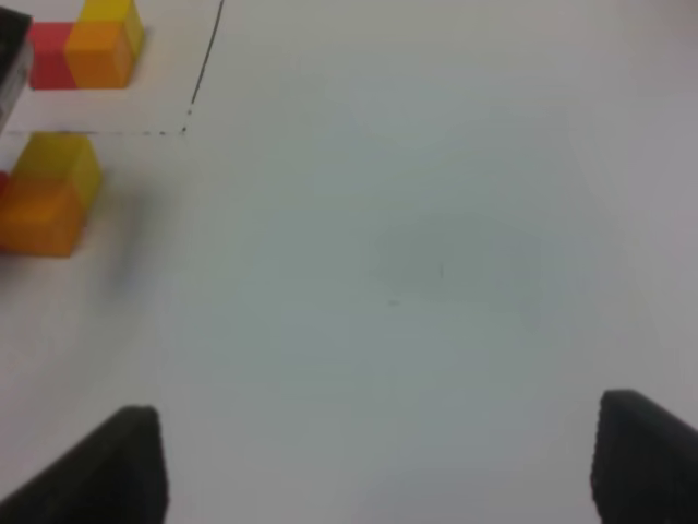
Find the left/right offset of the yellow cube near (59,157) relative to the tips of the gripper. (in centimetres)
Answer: Probably 20.3 cm to the left.
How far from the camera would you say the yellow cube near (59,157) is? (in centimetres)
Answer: 46.1 cm.
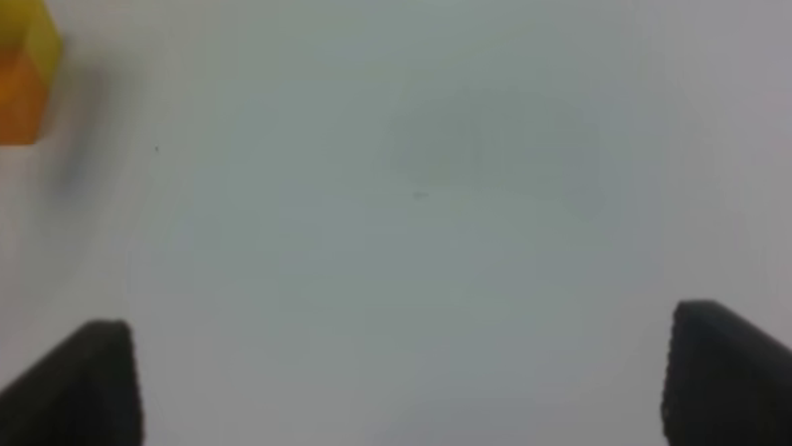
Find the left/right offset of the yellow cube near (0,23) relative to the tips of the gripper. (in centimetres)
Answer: Probably 20.7 cm to the left.
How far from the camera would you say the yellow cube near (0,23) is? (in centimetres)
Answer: 45.8 cm.
